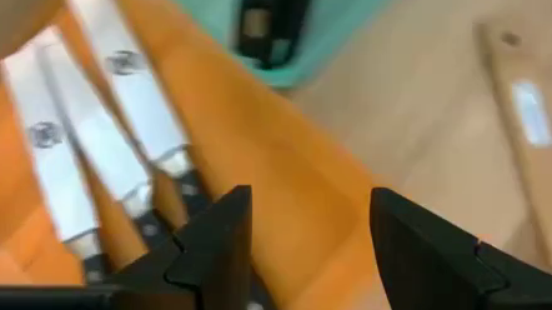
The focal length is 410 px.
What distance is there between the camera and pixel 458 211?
23.0 cm

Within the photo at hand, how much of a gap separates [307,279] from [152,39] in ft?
0.577

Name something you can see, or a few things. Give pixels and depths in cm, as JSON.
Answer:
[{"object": "pale wooden utensil handle", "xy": [535, 151], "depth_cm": 22.9}, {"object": "black-handled knives", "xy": [111, 131], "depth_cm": 24.5}, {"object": "orange rectangular tray", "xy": [285, 181], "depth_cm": 24.0}]

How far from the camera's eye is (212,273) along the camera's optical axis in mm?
67

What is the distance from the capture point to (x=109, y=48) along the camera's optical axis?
0.251 meters

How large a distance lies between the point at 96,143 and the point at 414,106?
191 millimetres

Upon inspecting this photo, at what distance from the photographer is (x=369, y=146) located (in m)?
0.238

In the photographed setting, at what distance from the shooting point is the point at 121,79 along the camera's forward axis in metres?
0.247

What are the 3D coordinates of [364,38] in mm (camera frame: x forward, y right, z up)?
(244, 54, 71)

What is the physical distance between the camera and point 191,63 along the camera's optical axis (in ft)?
0.829

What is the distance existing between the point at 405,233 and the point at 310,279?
0.162m

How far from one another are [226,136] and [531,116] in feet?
0.579

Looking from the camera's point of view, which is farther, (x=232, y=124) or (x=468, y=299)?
(x=232, y=124)

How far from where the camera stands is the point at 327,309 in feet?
0.759

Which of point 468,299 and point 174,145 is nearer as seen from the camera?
point 468,299

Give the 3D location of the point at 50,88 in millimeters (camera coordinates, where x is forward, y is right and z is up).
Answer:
(254, -144, 43)

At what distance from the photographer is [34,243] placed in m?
0.251

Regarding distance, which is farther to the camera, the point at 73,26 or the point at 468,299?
the point at 73,26
